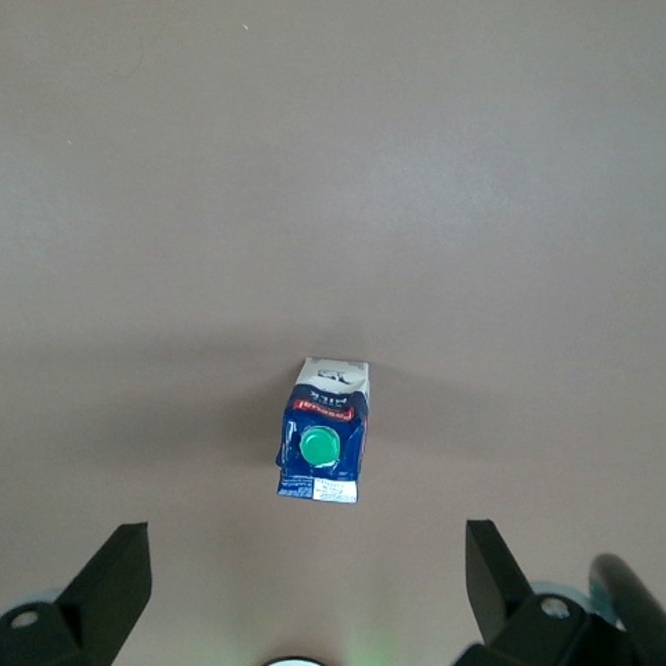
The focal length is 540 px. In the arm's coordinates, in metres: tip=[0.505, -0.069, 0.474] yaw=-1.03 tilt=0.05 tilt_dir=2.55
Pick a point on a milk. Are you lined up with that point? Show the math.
Milk: pixel (323, 448)
Where the gripper would land: (349, 330)
Gap right in the image ~ -0.017 m
Gap up in the image ~ -0.075 m
Image right, in the arm's axes = (cos(yaw), sin(yaw)) = (cos(-1.03), sin(-1.03)) = (0.515, -0.857)
Image up, in the arm's axes = (-sin(yaw), cos(yaw)) = (0.857, 0.515)
Move = gap right * image right + gap up * image up = -0.017 * (0.515, -0.857) + (-0.075) * (0.857, 0.515) = (-0.073, -0.024) m
Target = tip + move = (0.505, -0.069) + (-0.073, -0.024) = (0.432, -0.093) m
Distance to move = sqrt((-0.073)**2 + (-0.024)**2) = 0.077 m
Lined up (within 0.02 m)? 0.077 >= 0.02, so no
